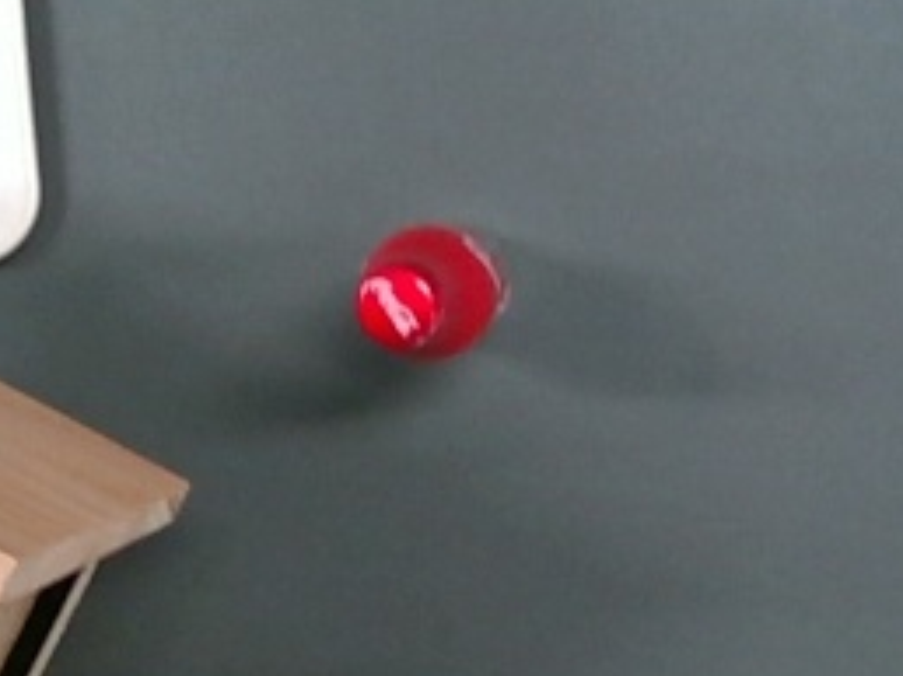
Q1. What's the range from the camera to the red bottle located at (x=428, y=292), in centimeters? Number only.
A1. 44

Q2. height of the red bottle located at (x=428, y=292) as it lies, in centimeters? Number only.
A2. 19

